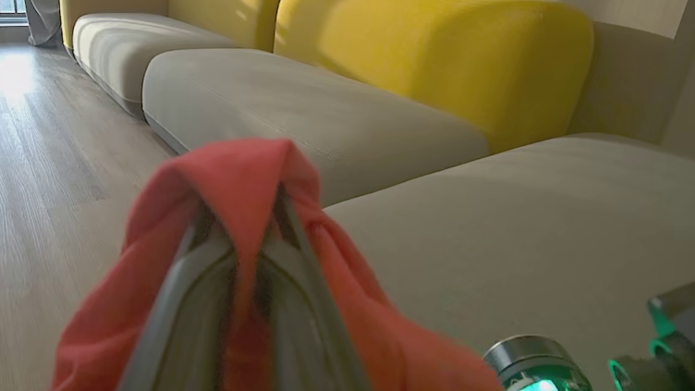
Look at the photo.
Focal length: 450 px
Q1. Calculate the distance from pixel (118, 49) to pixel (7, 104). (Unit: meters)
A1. approximately 0.60 m

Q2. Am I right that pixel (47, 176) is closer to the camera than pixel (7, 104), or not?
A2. yes

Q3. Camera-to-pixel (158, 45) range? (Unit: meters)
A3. approximately 1.67 m

